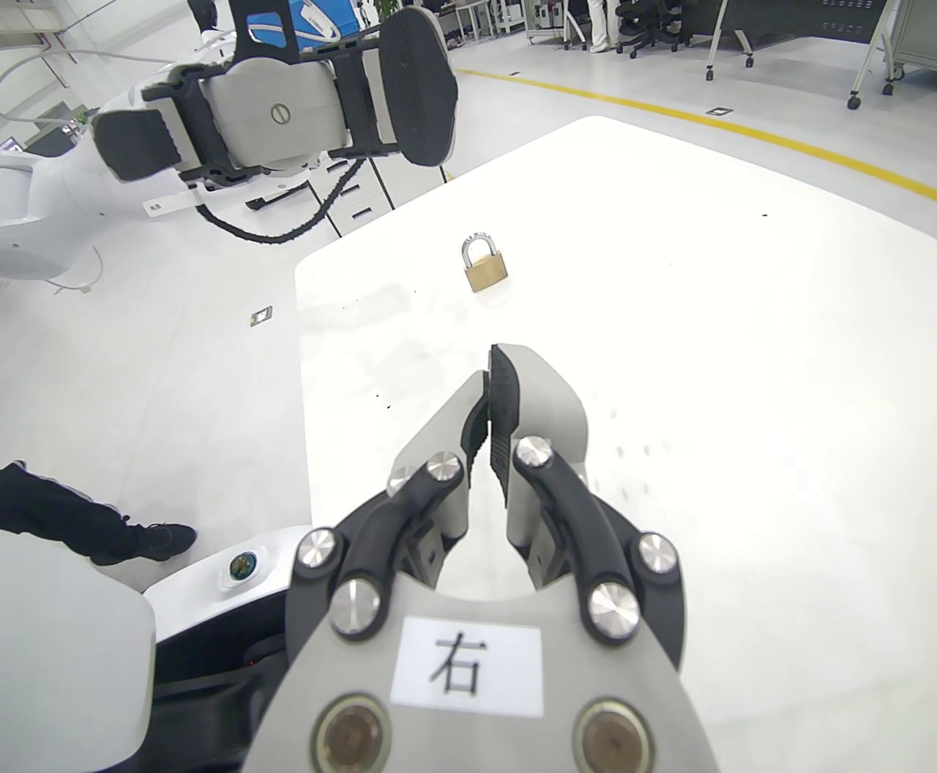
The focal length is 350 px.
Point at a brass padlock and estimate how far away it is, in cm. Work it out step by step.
Position in the image: (486, 272)
Edge pixels: (465, 267), (499, 252)
Span in pixels = √((499 − 465)² + (267 − 252)²) = 37 px
Real span ≈ 4.0 cm
Distance = focal length × real span ÷ span in pixels = 350 × 4.0 ÷ 37 = 37.8 cm
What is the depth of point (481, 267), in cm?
38.6
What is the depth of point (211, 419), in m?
1.62
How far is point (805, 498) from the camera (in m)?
0.19
